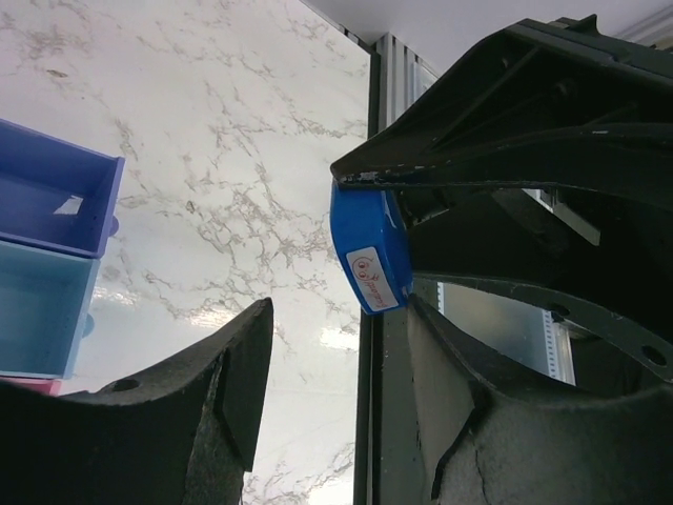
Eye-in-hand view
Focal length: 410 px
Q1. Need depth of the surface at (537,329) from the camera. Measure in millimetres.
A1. ~823 millimetres

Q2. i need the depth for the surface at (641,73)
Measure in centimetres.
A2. ~10.1 centimetres

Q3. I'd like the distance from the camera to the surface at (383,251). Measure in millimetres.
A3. ~133 millimetres

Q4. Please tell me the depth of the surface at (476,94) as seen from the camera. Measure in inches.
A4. ~5.9 inches

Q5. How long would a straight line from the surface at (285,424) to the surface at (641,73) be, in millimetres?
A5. ~397 millimetres

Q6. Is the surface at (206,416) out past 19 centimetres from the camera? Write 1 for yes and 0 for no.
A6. 0

